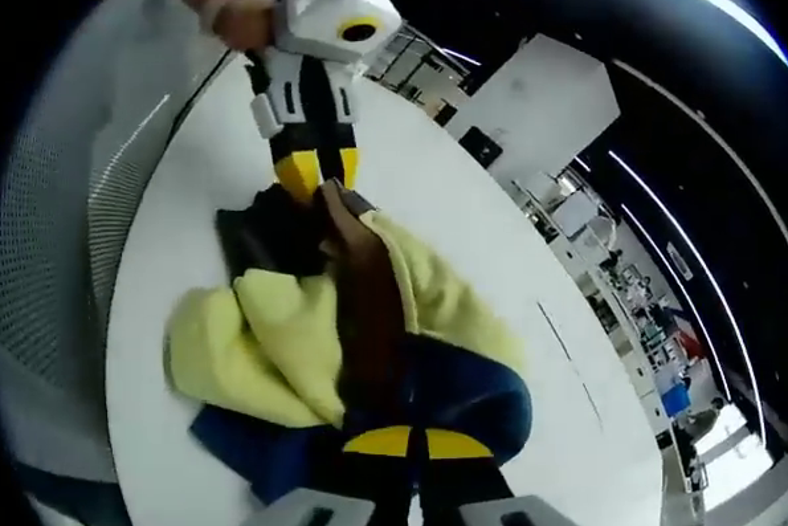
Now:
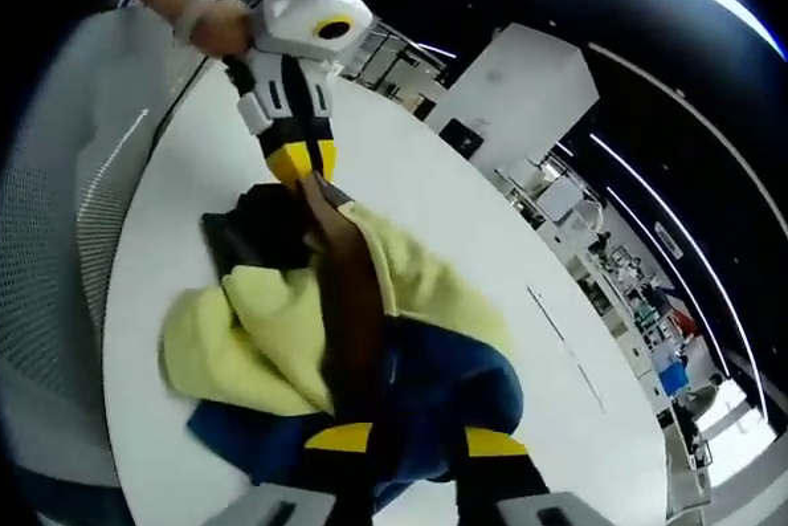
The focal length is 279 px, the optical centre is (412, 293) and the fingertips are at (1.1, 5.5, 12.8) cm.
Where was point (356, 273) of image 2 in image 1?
[374, 284]
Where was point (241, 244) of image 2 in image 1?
[256, 245]
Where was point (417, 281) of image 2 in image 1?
[440, 299]
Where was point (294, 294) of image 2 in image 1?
[309, 302]
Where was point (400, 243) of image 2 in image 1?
[423, 258]
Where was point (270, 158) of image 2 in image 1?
[278, 165]
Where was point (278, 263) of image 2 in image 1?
[293, 268]
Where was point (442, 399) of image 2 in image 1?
[458, 418]
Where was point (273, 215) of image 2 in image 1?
[290, 217]
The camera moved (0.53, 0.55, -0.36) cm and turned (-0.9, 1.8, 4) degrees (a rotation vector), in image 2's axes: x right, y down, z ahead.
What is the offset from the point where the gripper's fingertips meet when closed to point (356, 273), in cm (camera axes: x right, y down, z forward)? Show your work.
Match in image 1: (374, 284)
Lens distortion: small
With the camera's turn undone = (374, 284) rotated by (0.9, -1.8, -4) degrees = (364, 283)
Parallax in y = 283 - 273 = 10 px
Pixels from centre = 283 - 293 = -10 px
Depth = (focal length * move down - pixels from centre * move ahead) / parallax = (279 * 0.55 - (-10) * (-0.36)) / 10 = (153.45 - 3.6) / 10 = 149.85 / 10 = 15.0 cm
Right of the camera = (x - centre x) * depth / focal length = (356 - 412) * 15.0 / 279 = -3.0 cm
Down from the camera = (y - centre y) * depth / focal length = (273 - 293) * 15.0 / 279 = -1.1 cm
Offset = (right, down, depth) - fingertips = (-3.0, -1.1, 15.0) - (1.1, 5.5, 12.8) = (-4.1, -6.6, 2.2) cm
Between the fingers? no
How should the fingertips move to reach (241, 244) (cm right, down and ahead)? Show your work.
Match in image 1: (256, 245)
Lens distortion: too large to triangulate
Depth ~ 16.5 cm
Right of the camera ~ -11.9 cm
Down from the camera ~ -3.4 cm
Offset = (right, down, depth) - fingertips = (-11.9, -3.4, 16.5) - (1.1, 5.5, 12.8) = (-13.0, -8.9, 3.7) cm
Between the fingers? no
